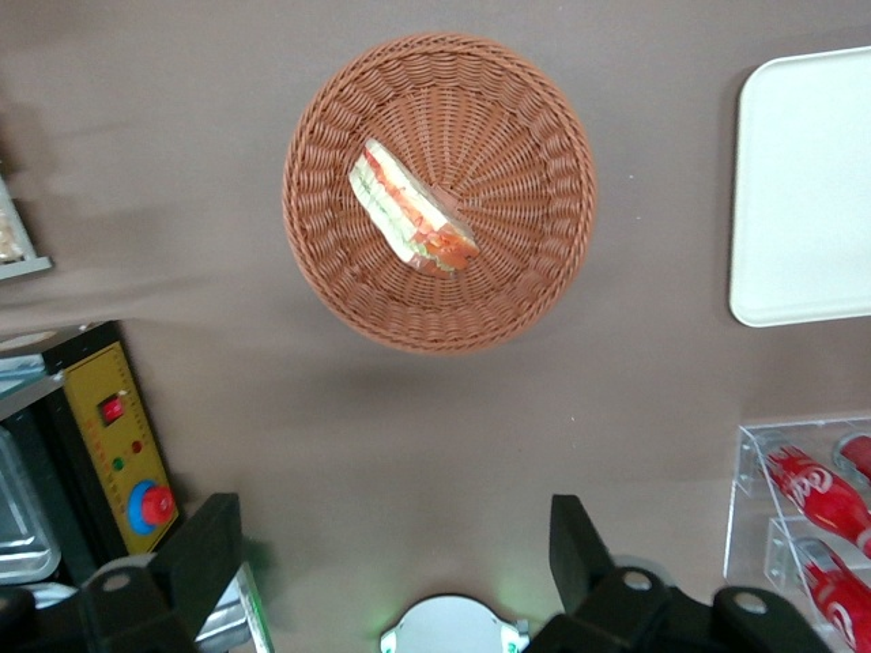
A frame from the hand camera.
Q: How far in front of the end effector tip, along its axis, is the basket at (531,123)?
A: 0.376 m
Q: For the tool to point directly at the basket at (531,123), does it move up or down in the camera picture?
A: up
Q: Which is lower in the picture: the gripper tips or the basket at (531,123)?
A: the gripper tips
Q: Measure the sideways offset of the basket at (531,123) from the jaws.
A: right 0.102 m
